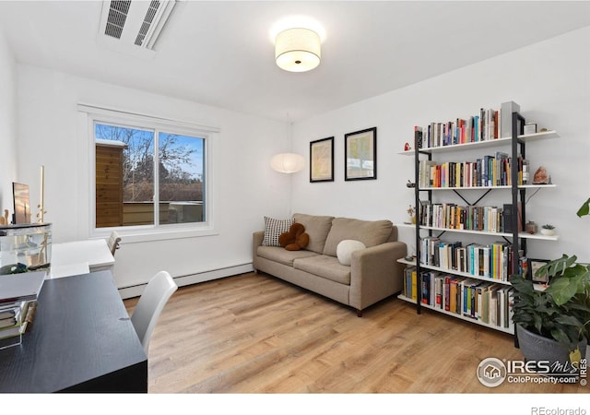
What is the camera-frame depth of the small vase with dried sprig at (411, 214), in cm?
307.8
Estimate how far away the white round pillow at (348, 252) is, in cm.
300.8
